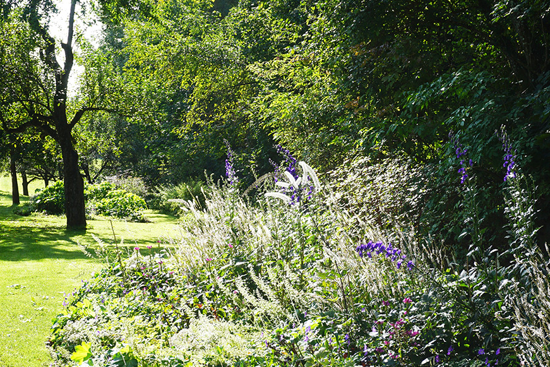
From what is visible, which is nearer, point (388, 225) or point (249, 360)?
point (249, 360)

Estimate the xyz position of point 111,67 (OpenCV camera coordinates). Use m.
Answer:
(-5.40, -3.81, 17.60)

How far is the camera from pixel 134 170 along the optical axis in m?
32.5

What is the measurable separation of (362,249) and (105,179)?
3214 cm

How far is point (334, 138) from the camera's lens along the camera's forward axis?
32.1 feet

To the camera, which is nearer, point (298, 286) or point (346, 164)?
point (298, 286)

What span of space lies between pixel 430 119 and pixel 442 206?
124 centimetres

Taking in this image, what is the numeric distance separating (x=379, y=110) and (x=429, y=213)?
1.86m

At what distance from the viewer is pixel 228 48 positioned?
19.1m

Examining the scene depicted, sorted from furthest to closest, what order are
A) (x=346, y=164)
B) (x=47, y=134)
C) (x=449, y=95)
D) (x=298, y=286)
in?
(x=47, y=134) → (x=346, y=164) → (x=449, y=95) → (x=298, y=286)

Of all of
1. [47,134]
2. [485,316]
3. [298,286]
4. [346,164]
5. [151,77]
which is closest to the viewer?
[485,316]

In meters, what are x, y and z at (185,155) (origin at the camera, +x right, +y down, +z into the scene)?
(-4.54, -1.43, 26.65)

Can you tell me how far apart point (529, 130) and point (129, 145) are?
2901 centimetres

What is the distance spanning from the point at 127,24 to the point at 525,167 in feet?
67.4

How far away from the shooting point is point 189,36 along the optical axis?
68.2ft

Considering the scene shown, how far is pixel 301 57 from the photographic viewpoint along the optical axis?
12.3 metres

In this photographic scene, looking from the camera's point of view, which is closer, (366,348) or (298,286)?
(366,348)

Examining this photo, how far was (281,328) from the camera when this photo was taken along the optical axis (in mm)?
3771

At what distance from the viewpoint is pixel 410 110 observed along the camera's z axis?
20.5 feet

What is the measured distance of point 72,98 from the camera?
725 inches

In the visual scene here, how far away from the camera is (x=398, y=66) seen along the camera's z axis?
6949mm

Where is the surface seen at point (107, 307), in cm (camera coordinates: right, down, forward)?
(-181, 135, 565)

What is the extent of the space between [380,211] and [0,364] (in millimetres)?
4526
